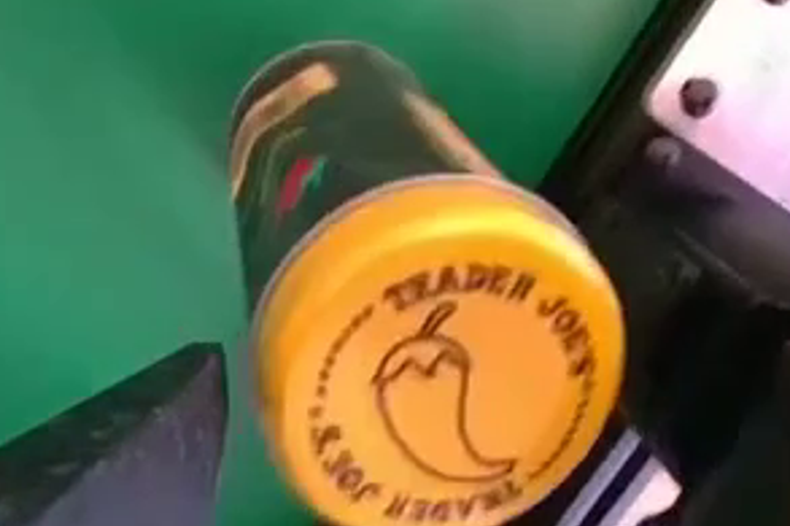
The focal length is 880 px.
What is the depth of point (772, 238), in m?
0.17
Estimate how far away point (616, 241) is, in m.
0.19
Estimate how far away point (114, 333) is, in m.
0.23
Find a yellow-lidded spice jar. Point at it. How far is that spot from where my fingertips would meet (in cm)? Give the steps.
Where the fingertips would meet: pixel (523, 381), depth: about 10.9 cm
Yellow-lidded spice jar: pixel (413, 370), depth: about 12.2 cm
Forward = object depth - fingertip depth = 12.2 - 10.9 = 1.3 cm
Right of the fingertips: about -1.4 cm
Down from the fingertips: about 0.1 cm
Total distance = sqrt(forward^2 + right^2 + down^2) = sqrt(1.3^2 + (-1.4)^2 + 0.1^2) = 1.9 cm
